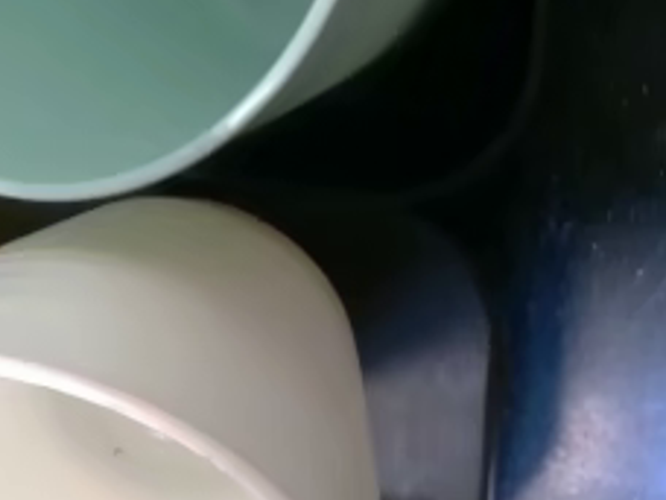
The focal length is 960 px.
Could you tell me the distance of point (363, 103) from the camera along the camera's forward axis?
6.86 inches

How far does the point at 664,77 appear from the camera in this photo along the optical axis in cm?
15.6

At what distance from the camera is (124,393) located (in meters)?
0.075

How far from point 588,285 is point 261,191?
6.4cm

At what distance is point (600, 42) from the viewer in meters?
0.159

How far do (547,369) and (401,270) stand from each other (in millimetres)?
33

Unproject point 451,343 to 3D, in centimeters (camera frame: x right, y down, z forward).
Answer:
(2.2, 1.8, 17.8)

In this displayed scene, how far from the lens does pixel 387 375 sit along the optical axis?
184mm

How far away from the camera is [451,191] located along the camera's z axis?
0.566ft

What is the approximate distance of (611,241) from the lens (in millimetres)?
164

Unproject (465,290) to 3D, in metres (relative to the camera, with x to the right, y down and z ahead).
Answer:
(0.025, 0.008, 0.175)

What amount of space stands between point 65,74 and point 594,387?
0.105 metres

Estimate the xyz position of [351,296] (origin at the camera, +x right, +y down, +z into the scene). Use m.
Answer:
(0.004, 0.009, 0.183)

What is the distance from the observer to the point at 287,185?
183 mm

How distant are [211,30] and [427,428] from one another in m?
0.083

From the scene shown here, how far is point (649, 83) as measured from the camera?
157mm

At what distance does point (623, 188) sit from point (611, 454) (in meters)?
0.049
